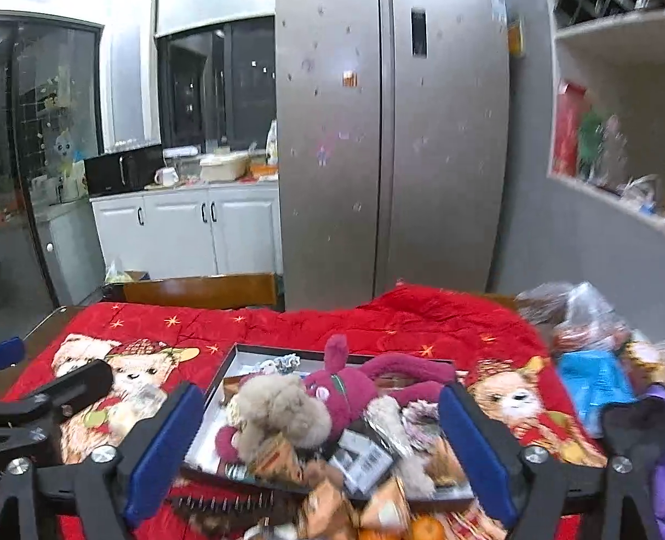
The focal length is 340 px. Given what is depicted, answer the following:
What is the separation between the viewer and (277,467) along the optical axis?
0.283 metres

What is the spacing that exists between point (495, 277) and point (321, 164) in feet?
2.941

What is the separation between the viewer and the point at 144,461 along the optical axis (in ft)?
0.232

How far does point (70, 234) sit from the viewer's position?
1.739 meters

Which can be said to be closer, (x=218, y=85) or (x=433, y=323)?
(x=433, y=323)

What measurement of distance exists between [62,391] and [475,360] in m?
0.498

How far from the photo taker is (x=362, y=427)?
0.314 metres

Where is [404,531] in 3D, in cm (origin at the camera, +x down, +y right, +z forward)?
(21.9, 6.4, 21.6)

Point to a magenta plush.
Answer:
(354, 383)

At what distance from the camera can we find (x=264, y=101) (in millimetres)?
1930

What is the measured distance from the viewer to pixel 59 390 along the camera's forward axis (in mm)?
101

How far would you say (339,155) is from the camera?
121.6cm

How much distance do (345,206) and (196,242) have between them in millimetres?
992

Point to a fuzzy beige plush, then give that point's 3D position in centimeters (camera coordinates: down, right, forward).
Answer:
(280, 413), at (13.4, -4.9, 29.3)

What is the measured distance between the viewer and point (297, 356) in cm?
44.9

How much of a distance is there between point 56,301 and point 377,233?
6.308ft

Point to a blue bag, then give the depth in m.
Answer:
(595, 377), 0.344 m

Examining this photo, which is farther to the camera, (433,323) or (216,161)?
(216,161)

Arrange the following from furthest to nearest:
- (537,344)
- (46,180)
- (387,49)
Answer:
1. (46,180)
2. (387,49)
3. (537,344)

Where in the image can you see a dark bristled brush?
[222,506]

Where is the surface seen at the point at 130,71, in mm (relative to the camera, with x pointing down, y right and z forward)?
(-1403, -1363, 1718)

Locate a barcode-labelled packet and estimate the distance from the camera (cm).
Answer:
(362, 459), 29.2 cm
